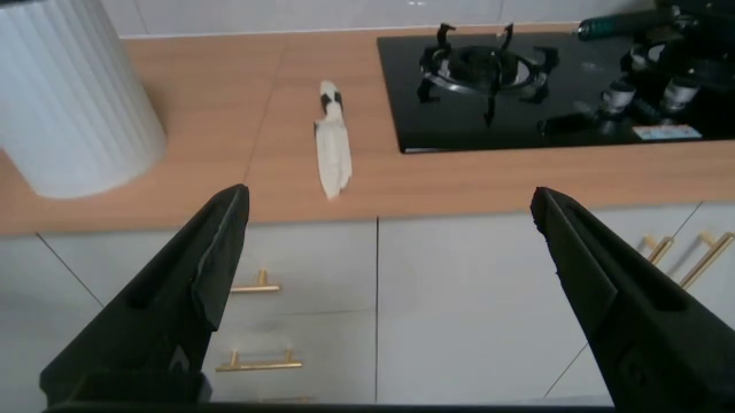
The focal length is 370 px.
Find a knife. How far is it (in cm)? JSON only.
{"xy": [333, 154], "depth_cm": 42.8}
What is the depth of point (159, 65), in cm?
62.2
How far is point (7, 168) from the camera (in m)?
0.444
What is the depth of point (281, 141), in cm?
46.4
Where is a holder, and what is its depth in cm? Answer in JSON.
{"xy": [70, 103], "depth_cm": 37.0}
